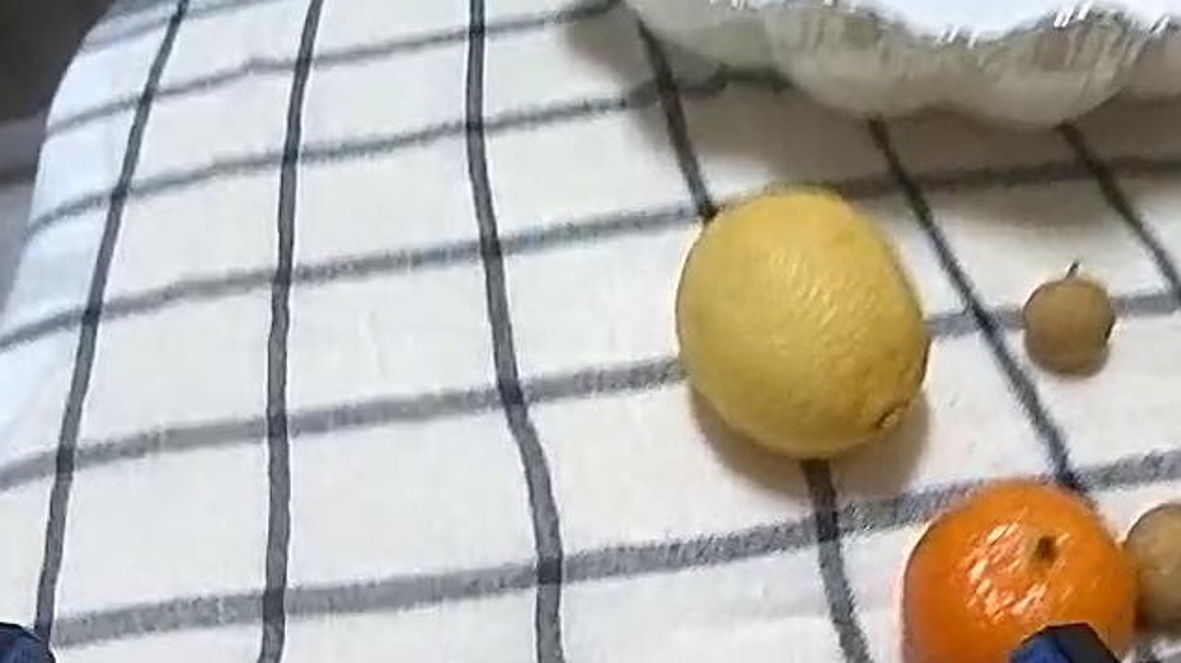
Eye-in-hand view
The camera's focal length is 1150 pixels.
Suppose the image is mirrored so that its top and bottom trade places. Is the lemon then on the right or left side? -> right
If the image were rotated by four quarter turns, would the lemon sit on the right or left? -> right
